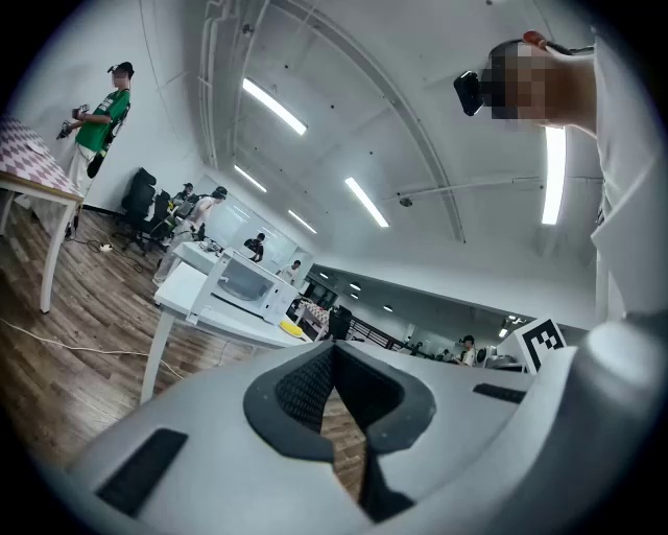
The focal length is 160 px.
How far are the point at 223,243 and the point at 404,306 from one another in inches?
282.41

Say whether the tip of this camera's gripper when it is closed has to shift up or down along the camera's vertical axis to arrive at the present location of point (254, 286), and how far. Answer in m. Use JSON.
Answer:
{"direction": "down", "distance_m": 0.090}

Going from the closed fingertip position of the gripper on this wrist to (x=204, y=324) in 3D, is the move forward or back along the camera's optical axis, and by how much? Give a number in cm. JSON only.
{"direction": "forward", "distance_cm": 36.4}

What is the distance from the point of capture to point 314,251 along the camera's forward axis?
6.460 m

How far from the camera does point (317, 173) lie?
4007 millimetres

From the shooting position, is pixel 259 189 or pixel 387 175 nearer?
pixel 387 175

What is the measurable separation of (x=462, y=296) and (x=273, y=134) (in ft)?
18.714

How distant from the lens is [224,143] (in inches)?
144.25

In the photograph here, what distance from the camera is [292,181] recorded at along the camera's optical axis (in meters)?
4.981

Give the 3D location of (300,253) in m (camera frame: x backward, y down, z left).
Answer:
(-6.073, -0.453, 1.286)

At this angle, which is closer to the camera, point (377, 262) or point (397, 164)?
point (397, 164)

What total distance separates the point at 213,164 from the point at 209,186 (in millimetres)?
776

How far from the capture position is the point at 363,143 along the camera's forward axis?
2.483m

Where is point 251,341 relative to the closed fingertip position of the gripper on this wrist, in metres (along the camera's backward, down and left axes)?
(-0.502, 0.284, 0.369)

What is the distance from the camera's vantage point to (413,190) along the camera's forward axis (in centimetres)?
281.2

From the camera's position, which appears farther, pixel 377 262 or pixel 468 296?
pixel 377 262

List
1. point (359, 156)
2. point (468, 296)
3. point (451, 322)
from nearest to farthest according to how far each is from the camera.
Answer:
1. point (468, 296)
2. point (359, 156)
3. point (451, 322)

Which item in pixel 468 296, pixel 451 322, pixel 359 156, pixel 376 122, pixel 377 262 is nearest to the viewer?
pixel 376 122

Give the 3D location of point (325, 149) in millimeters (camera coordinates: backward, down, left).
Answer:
(-3091, -2593, 175)

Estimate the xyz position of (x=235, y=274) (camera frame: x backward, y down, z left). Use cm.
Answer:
(-90.4, 5.9, 61.7)

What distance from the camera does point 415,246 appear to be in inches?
147.63

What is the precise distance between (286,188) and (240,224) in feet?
6.916

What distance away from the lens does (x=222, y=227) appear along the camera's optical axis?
15.860 ft

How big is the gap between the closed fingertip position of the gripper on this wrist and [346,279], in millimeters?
6075

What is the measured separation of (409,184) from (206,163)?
631.2cm

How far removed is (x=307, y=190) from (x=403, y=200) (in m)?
3.817

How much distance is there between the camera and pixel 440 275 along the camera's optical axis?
9.753 feet
